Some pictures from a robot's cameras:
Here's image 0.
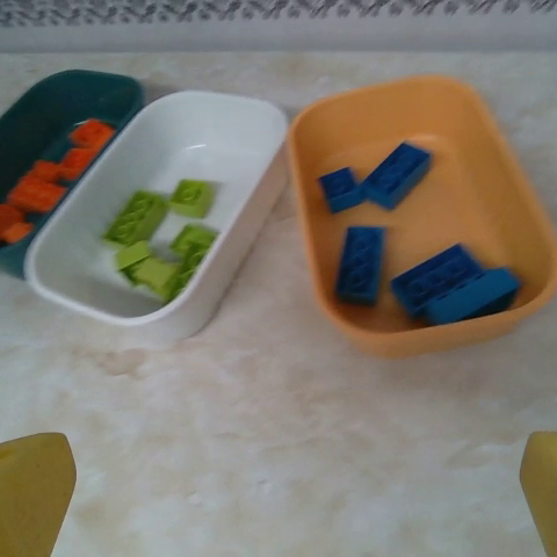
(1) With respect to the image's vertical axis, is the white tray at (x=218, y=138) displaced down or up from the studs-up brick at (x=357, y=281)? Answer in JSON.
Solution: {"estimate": "up"}
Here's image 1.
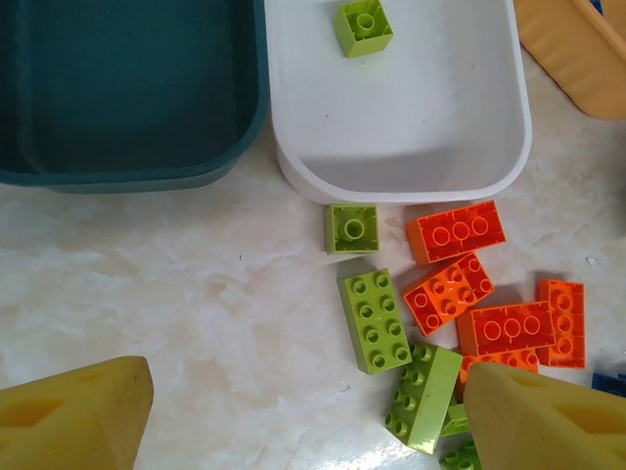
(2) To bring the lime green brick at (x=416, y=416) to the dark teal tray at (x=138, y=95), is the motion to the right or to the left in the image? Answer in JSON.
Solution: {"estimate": "left"}
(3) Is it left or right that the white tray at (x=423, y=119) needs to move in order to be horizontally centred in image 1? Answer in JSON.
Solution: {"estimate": "left"}
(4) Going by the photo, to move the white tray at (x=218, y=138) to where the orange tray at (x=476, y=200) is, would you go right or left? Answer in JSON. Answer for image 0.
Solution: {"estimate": "right"}
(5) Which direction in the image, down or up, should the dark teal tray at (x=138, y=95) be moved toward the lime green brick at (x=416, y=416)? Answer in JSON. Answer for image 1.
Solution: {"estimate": "down"}
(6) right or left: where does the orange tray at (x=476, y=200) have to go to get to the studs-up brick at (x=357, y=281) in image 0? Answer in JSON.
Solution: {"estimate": "left"}
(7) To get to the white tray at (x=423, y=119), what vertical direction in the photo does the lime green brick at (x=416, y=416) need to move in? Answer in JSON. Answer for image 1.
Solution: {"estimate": "up"}
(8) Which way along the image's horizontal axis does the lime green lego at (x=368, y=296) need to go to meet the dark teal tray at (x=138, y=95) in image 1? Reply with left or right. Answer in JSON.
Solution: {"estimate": "left"}
